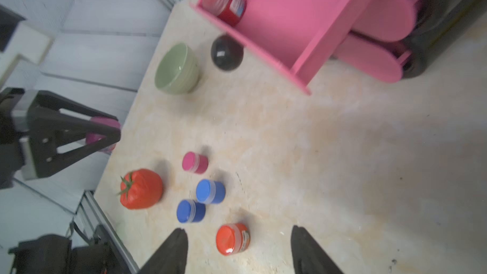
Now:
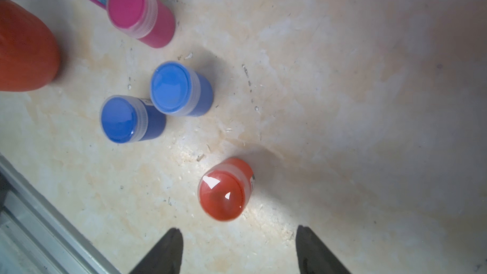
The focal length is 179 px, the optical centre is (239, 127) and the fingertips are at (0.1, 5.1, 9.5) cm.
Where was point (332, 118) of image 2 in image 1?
[279, 188]
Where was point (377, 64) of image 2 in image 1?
[290, 157]
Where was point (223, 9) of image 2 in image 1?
[226, 151]
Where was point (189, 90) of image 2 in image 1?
[210, 189]
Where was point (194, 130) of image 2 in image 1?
[218, 212]
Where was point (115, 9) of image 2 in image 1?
[184, 163]
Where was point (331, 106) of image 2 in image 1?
[277, 182]
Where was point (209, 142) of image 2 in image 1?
[225, 217]
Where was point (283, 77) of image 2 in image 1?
[253, 174]
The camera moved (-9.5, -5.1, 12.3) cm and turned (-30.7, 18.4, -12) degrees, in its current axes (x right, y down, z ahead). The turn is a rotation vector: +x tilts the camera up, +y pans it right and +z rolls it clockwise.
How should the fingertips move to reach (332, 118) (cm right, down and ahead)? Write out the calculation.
Same point in image 1: (279, 188)
Lens distortion: small
With the camera's turn undone = (279, 188) rotated by (30.7, -18.4, 12) degrees = (217, 90)
Shift in x = 217 - 332 = -115 px
Pixels from centre = 217 - 239 = -22 px
Depth = (focal length × move right - pixels from centre × move ahead) / shift = (179 × (-9.5) - (-22) × 12.3) / (-115) = (-1700.5 - (-270.6)) / (-115) = -1429.9 / (-115) = 12.4 cm
Right of the camera = (x - centre x) × depth / focal length = (332 - 239) × 12.4 / 179 = 6.4 cm
Down from the camera = (y - centre y) × depth / focal length = (118 - 127) × 12.4 / 179 = -0.6 cm
From the fingertips = (right, down, depth) - fingertips = (6.4, -0.6, 12.4) - (0.1, 5.1, 9.5) = (6.3, -5.7, 2.9) cm
Between the fingers? no
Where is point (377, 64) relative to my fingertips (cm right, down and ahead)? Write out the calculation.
Same point in image 1: (290, 157)
Lens distortion: small
With the camera's turn undone = (290, 157) rotated by (30.7, -18.4, 12) degrees = (234, 62)
Shift in x = 234 - 377 = -143 px
Pixels from centre = 234 - 239 = -5 px
Depth = (focal length × move right - pixels from centre × move ahead) / shift = (179 × (-9.5) - (-5) × 12.3) / (-143) = (-1700.5 - (-61.5)) / (-143) = -1639 / (-143) = 11.5 cm
Right of the camera ≈ 8.8 cm
Down from the camera ≈ -3.8 cm
From the fingertips = (right, down, depth) - fingertips = (8.8, -3.8, 11.5) - (0.1, 5.1, 9.5) = (8.7, -8.9, 2.0) cm
Between the fingers? no
